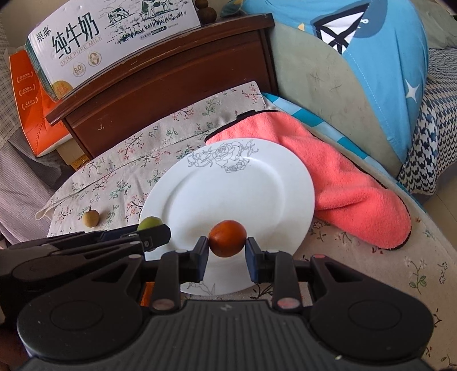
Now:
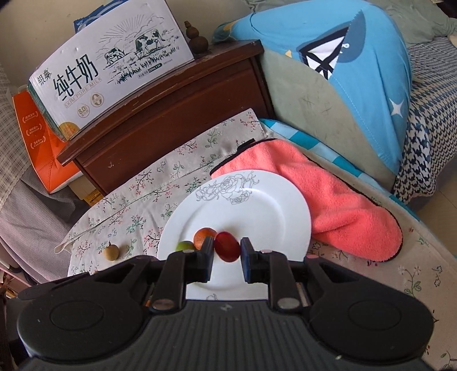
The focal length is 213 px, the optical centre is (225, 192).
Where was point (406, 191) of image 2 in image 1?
[408, 185]
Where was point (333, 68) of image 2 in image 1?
[348, 43]
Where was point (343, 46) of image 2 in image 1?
[361, 21]
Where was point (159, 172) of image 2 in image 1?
[151, 136]
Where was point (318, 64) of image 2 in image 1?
[333, 38]
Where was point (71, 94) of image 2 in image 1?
[69, 52]
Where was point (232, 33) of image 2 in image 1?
[243, 6]
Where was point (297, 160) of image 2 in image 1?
[301, 134]
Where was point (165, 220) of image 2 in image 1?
[151, 186]
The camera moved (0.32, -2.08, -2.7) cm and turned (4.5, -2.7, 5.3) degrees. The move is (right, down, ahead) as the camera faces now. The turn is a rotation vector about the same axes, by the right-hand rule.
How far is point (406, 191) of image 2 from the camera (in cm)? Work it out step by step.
In image 1: (408, 185)
Lens distortion: too large to triangulate
Depth ≈ 28.4 cm
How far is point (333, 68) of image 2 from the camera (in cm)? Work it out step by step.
In image 1: (348, 43)
Lens distortion: too large to triangulate
Depth ≈ 20.9 cm
